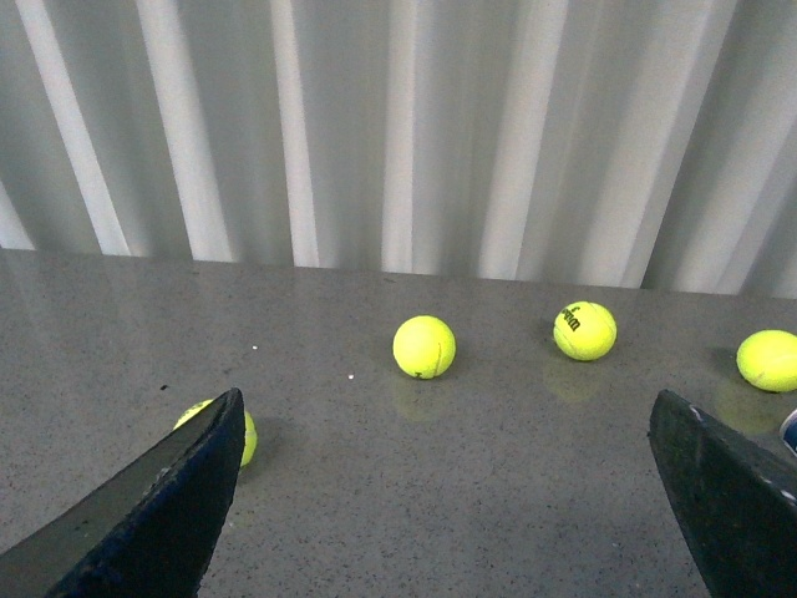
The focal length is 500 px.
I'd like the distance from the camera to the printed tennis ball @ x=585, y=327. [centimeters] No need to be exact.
About 56 cm

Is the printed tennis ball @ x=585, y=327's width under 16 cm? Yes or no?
Yes

